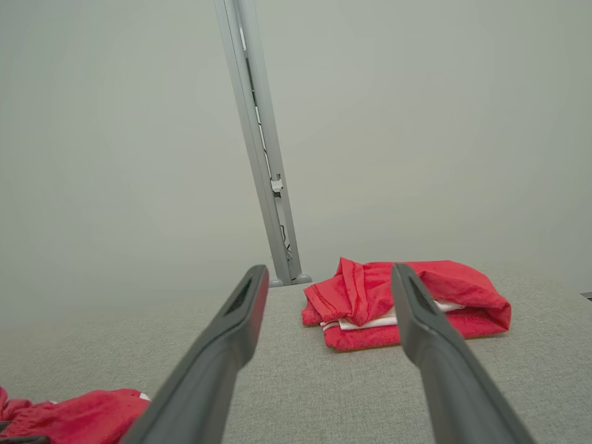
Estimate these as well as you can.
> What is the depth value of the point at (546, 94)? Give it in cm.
About 59.2cm
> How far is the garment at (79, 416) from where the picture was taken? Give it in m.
About 0.238m
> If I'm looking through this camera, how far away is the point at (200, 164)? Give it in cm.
About 69.0cm
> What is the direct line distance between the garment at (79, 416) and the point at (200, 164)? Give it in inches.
About 20.9in
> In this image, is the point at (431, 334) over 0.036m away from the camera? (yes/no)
Yes
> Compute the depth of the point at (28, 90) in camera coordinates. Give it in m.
About 0.638m
